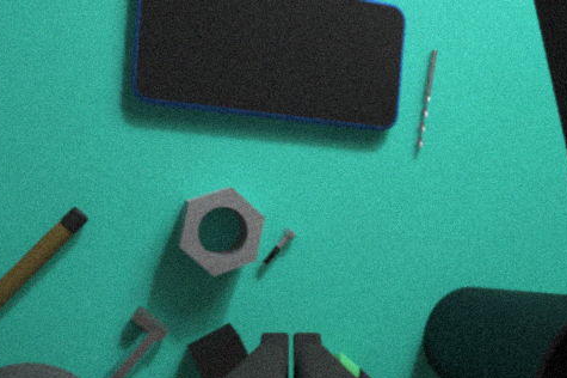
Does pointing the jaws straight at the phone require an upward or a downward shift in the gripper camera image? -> up
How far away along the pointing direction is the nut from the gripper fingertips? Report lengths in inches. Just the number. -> 5.3
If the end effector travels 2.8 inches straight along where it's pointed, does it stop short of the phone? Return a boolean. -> True
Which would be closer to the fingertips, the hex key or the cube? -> cube
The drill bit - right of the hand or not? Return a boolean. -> True
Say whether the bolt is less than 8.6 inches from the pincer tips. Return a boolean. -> True
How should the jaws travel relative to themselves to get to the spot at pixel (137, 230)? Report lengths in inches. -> left: 3.1, then up: 0.2, then forward: 5.5
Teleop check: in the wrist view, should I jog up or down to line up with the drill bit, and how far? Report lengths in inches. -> up: 2.8
